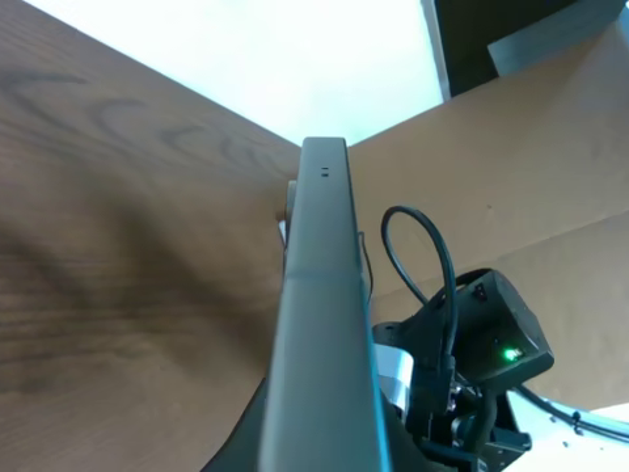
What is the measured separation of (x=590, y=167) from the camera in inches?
36.81

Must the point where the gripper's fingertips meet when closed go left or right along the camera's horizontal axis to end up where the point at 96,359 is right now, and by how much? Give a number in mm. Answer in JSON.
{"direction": "left", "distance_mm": 177}

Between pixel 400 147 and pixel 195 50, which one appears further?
pixel 400 147

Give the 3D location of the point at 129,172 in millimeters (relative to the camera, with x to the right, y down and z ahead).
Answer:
(-199, -68, 465)

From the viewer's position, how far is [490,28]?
3.147 ft

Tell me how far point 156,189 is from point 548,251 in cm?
87.1

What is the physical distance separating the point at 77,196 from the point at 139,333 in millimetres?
136

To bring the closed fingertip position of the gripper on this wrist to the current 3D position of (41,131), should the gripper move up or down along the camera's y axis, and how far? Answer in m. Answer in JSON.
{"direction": "up", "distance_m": 0.125}

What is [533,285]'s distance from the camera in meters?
0.977

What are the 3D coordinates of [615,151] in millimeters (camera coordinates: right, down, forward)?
(671, -189, 915)

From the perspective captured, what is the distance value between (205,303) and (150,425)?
0.157m

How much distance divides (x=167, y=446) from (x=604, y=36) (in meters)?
1.154

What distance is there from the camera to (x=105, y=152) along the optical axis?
0.443 meters

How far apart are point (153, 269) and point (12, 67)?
21.7 cm

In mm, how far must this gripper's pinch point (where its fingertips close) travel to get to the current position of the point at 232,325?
458

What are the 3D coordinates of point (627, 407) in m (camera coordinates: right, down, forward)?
(0.715, 0.392, 0.934)

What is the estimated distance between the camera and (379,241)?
1.128m

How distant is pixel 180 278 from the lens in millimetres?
476

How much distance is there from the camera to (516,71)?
3.301ft

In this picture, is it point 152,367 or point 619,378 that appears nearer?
point 152,367

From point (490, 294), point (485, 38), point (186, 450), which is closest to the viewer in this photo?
point (490, 294)

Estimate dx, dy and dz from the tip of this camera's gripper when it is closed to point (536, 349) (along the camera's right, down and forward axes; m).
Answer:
(0.121, 0.030, 0.137)

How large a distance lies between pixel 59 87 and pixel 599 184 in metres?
1.024

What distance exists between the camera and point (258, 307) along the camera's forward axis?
23.87 inches

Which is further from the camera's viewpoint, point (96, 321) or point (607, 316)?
point (607, 316)

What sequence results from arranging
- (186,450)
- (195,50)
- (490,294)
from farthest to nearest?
(195,50)
(186,450)
(490,294)

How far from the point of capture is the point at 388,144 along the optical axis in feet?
3.728
